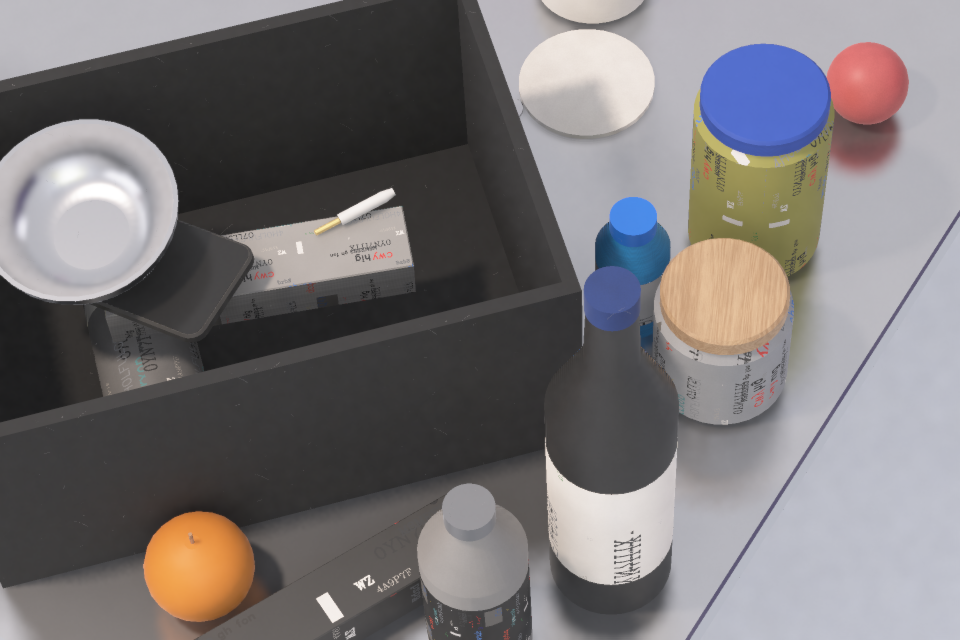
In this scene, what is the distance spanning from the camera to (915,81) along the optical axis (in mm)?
1760

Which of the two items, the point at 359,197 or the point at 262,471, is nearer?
the point at 262,471

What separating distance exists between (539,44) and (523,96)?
0.159 feet

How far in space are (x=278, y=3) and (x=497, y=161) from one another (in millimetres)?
291

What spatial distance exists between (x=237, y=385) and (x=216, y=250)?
0.13 metres

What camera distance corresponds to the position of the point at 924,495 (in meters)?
2.42

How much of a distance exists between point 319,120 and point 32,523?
346 mm

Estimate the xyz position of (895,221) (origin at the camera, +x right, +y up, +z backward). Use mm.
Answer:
(282, 67, -1694)

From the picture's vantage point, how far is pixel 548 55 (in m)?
1.78

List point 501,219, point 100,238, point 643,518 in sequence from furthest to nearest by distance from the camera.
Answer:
point 501,219 > point 100,238 > point 643,518

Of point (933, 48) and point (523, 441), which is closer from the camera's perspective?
point (523, 441)

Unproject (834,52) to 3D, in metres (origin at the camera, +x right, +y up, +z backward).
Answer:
(0.252, 0.190, -1.777)

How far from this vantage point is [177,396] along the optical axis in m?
1.44

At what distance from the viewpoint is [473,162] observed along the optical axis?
173.3cm

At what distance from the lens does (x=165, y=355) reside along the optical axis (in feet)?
5.18

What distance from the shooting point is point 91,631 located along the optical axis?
5.078 feet

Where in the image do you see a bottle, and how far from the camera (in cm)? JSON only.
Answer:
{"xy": [475, 570], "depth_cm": 141.6}

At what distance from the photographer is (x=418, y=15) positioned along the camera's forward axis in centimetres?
161.7

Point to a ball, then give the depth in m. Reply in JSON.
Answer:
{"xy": [867, 83], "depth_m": 1.697}
